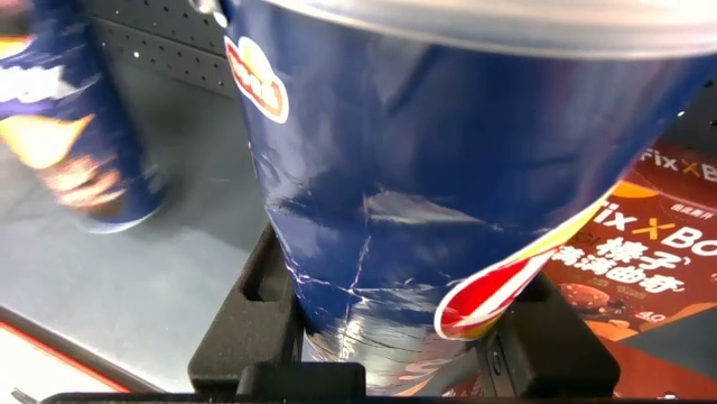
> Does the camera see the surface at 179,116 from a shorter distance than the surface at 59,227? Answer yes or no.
no
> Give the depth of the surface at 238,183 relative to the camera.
About 36.7 cm from the camera.
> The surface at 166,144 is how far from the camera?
Maybe 39.0 cm.
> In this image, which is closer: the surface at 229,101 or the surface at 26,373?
The surface at 26,373 is closer.
